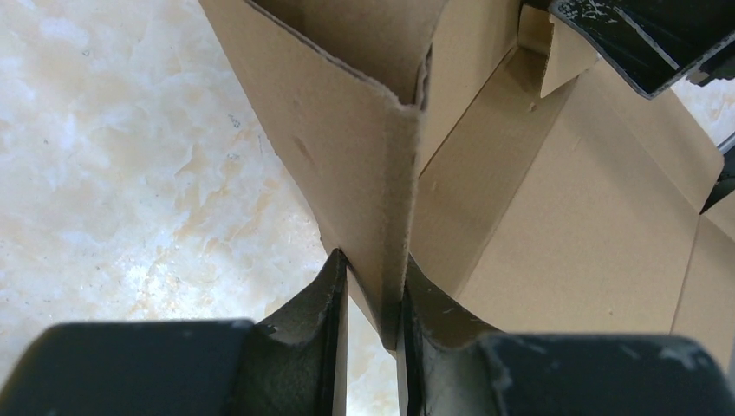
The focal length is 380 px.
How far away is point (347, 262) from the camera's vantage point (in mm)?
131

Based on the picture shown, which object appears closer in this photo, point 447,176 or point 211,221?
point 447,176

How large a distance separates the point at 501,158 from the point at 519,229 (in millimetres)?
50

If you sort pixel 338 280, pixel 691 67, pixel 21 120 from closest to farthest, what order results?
1. pixel 338 280
2. pixel 691 67
3. pixel 21 120

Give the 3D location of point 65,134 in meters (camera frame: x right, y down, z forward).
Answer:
(-0.204, -0.048, 0.245)

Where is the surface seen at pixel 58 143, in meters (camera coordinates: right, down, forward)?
(-0.208, -0.043, 0.244)

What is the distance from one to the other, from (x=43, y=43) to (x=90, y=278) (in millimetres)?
157

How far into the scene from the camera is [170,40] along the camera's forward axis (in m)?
0.25

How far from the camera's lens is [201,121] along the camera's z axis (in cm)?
26.6

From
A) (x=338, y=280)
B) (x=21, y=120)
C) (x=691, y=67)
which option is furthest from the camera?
(x=21, y=120)

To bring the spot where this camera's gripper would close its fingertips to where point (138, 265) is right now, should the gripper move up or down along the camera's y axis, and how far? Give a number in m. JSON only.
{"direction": "down", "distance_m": 0.023}

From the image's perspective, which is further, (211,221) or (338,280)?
(211,221)

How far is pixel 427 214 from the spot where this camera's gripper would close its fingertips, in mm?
94

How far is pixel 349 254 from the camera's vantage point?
12.4 cm

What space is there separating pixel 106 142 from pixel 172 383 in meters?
0.28

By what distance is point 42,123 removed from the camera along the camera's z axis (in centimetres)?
24.0

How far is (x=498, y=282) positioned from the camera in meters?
0.22

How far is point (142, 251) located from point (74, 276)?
0.152 ft

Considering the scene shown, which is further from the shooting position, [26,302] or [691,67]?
[26,302]

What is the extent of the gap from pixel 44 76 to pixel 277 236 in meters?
0.18

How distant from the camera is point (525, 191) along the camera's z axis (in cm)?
24.6

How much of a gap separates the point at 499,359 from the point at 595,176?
0.28 metres

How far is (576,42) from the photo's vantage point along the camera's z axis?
9.82 inches

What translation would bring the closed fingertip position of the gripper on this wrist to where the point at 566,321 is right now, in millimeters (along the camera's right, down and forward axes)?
(125, 54, 91)

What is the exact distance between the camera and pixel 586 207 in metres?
0.26

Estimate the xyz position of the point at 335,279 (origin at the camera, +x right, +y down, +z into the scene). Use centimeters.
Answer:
(-1.1, 2.0, 10.7)

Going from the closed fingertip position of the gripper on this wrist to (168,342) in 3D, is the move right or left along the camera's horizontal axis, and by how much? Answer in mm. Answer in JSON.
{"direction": "left", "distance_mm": 18}
